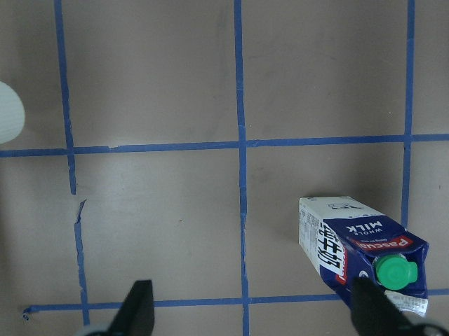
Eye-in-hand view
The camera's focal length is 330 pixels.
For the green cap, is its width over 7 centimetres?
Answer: Nope
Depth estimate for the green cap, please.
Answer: Roughly 28.9 centimetres.
